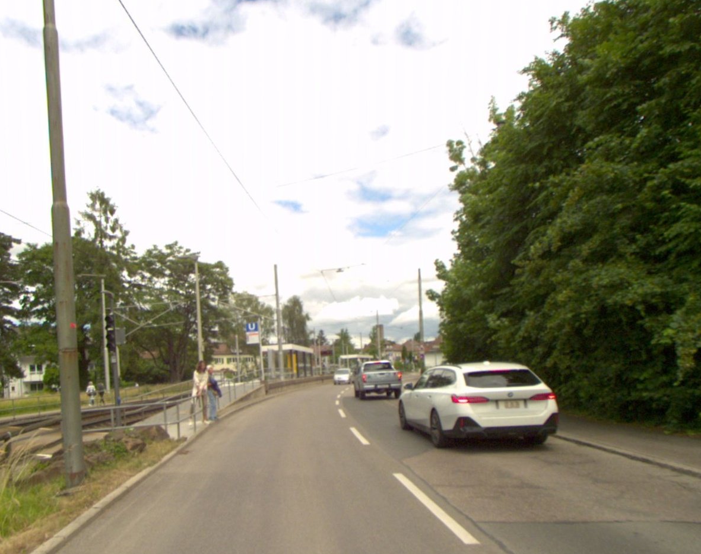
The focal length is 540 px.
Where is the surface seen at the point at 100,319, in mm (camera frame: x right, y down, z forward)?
(-21723, 3503, 43927)

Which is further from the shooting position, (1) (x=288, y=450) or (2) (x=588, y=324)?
(2) (x=588, y=324)

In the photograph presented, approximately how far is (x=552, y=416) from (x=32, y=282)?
164 ft

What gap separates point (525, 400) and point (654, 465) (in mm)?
2032

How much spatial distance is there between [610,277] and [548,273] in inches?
97.4

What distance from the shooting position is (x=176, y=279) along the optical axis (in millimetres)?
52026

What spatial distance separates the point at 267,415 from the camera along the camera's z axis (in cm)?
1855

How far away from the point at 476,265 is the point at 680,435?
29.9 feet

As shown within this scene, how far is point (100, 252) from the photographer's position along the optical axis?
4806 cm

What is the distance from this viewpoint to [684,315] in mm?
9842

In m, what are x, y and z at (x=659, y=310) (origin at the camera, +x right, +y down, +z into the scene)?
(5.07, 0.67, 10.05)

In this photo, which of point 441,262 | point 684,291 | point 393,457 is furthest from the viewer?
point 441,262

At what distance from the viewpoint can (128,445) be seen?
26.7 ft

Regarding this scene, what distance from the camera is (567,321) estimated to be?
11.2m

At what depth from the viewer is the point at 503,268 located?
1642 cm

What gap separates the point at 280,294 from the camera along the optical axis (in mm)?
40370

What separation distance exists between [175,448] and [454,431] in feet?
17.7

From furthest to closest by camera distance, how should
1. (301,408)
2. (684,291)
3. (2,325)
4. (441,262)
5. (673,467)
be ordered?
(2,325)
(441,262)
(301,408)
(684,291)
(673,467)

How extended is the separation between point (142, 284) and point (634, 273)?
55578 millimetres

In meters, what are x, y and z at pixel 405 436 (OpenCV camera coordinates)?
(1.17, 3.64, 12.22)

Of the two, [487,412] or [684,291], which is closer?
[487,412]

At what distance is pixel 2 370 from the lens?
39504 mm

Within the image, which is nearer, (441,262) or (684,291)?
(684,291)
